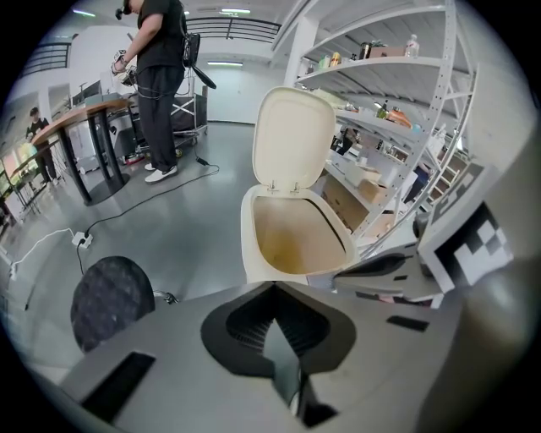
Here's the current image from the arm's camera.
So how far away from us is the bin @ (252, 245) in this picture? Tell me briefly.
Estimated at 0.19 meters.

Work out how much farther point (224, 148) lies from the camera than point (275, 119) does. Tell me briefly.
Point (224, 148) is 1.49 meters farther back.

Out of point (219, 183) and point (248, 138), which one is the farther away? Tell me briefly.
Point (248, 138) is the more distant one.

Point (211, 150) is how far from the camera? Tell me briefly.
1.58 meters or so.

